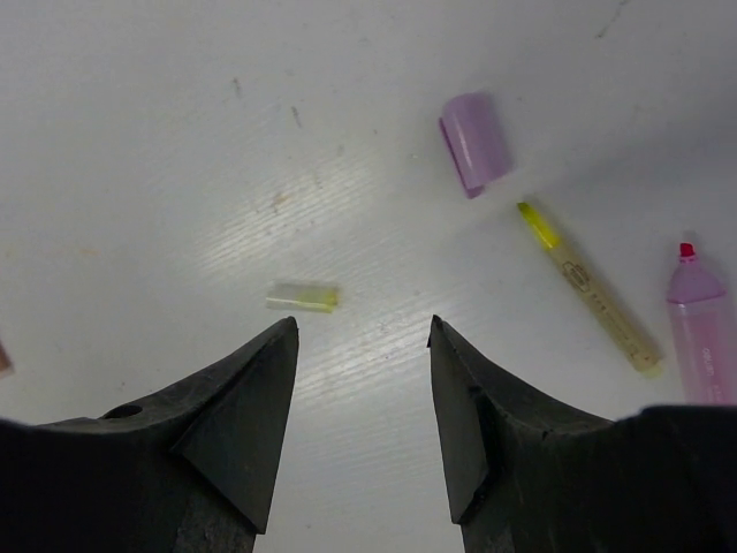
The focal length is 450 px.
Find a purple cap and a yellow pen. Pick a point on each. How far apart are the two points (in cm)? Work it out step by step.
Purple cap: at (469, 123), depth ≈ 19.9 cm
Yellow pen: at (630, 340), depth ≈ 21.9 cm
Gap across the image ≈ 12.9 cm
Depth gap = 21.9 - 19.9 = 2.0 cm
Total distance = sqrt(gap across the image^2 + depth gap^2) = sqrt(12.9^2 + 2.0^2) = 13.1 cm
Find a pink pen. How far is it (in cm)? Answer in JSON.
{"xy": [703, 317], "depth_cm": 20.0}
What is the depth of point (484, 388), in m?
0.087
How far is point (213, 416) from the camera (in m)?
0.077
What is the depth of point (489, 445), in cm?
6.9
